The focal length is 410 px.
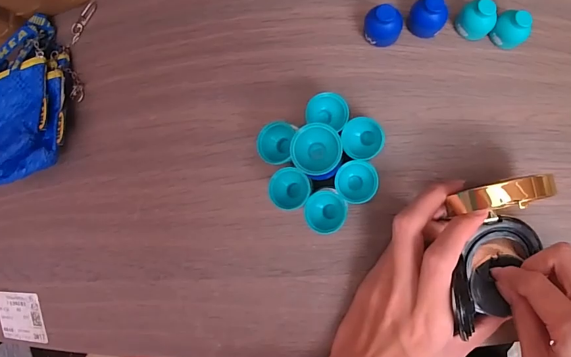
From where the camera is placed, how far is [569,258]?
19.7 cm

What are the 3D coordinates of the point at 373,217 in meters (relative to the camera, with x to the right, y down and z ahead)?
(0.062, 0.027, 0.279)

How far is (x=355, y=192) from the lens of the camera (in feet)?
0.82

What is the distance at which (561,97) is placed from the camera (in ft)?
0.83

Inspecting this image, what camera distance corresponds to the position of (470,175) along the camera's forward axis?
0.27m

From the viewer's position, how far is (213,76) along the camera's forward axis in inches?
11.84

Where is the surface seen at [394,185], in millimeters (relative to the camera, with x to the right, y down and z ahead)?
(76, 5, 276)

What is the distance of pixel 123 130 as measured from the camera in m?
0.32

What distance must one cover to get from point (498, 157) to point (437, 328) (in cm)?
13.6

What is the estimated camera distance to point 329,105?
24.7 cm

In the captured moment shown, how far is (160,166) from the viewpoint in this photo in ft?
1.01

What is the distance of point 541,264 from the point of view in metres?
0.21

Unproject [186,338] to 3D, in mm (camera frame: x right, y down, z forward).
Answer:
(-87, 124, 305)
